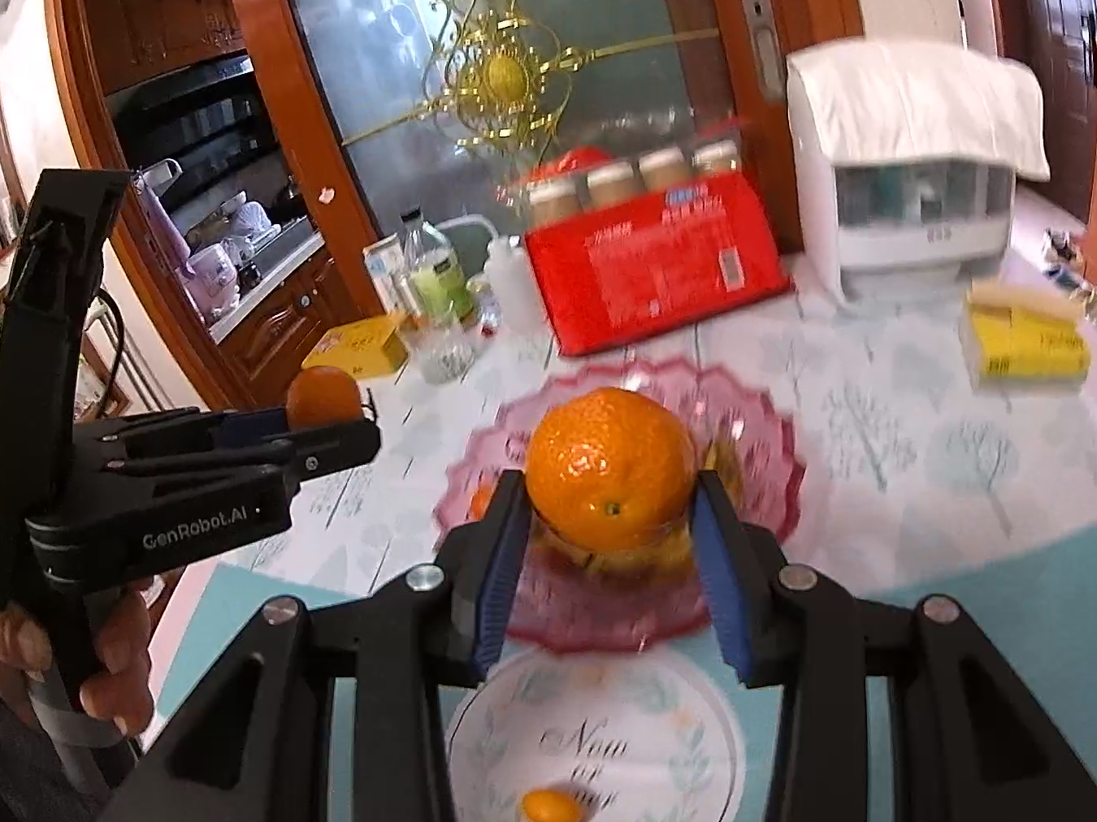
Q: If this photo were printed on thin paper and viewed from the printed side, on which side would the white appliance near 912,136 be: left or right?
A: Right
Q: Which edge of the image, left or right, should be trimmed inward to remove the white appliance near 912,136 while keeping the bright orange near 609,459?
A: Right
